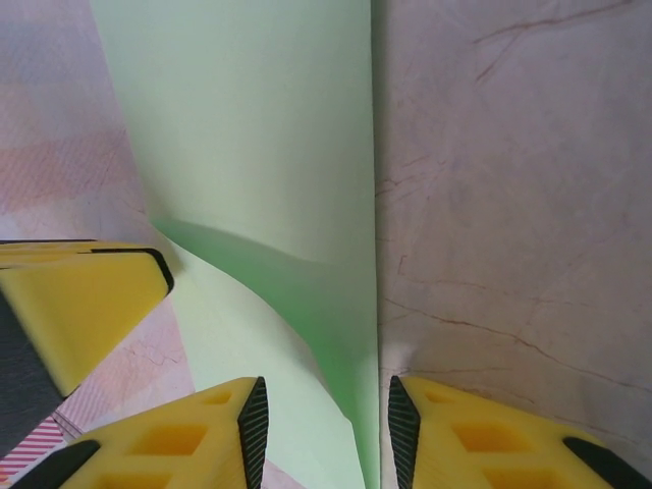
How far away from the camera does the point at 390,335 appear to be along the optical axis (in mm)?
93

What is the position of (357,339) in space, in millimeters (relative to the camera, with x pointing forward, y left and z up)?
(100, -9, -23)

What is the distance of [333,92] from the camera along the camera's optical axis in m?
0.077

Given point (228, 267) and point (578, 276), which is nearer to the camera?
point (578, 276)

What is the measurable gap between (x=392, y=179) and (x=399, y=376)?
0.048 metres

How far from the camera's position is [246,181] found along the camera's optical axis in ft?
0.342

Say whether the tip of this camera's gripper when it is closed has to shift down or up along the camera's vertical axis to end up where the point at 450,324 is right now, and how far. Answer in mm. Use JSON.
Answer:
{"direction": "up", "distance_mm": 19}

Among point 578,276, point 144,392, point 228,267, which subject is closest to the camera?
point 578,276

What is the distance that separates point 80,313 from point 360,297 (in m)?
0.074

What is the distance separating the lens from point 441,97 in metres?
0.065

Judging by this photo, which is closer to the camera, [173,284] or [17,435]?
[17,435]

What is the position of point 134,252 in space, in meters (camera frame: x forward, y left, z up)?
(0.121, 0.056, -0.002)

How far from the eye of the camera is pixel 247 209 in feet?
0.355

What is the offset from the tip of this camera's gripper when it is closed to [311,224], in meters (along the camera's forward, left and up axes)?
(0.002, 0.004, 0.040)

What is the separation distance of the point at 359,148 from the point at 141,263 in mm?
78

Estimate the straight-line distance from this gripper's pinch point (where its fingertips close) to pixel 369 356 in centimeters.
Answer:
1.4

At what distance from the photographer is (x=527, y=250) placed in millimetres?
66

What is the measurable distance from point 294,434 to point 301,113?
0.109m

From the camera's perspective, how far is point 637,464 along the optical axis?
0.068 metres

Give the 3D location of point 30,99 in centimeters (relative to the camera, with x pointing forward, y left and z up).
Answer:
(17.7, 13.0, 6.5)

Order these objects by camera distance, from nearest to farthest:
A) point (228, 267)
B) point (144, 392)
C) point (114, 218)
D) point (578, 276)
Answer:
1. point (578, 276)
2. point (228, 267)
3. point (114, 218)
4. point (144, 392)

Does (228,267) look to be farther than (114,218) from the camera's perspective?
No

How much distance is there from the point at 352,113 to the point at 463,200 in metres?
0.026

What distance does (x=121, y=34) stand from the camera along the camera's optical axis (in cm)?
11.4

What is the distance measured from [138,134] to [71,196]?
0.282 ft

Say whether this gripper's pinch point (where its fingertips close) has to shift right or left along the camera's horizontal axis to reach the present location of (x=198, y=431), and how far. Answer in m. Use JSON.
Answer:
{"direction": "left", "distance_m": 0.023}

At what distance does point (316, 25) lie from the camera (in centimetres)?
7.4
